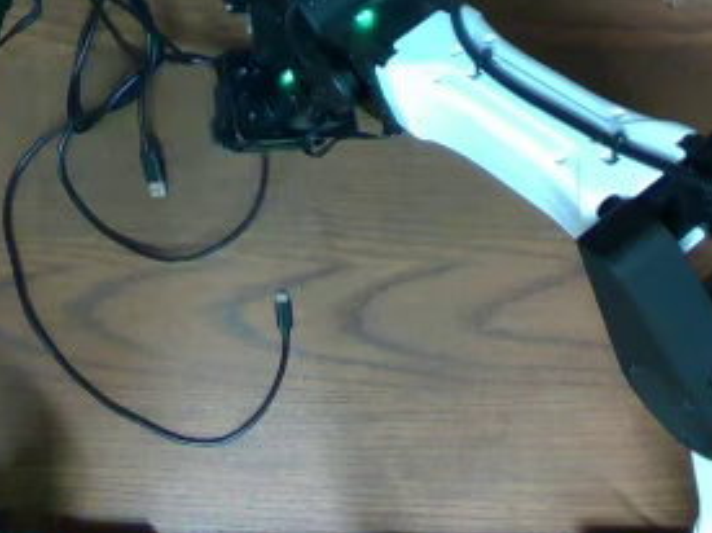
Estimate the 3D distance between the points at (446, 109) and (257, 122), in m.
0.218
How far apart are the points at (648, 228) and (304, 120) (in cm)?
33.7
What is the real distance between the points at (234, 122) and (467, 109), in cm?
23.8
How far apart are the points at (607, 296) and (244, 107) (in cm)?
34.4
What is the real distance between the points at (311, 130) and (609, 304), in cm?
34.2
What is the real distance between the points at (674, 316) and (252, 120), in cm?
37.1
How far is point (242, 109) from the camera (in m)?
0.795
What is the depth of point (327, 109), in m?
0.767
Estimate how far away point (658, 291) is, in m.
0.478
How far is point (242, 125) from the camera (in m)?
0.792
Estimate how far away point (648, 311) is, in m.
0.477
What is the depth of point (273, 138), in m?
0.802
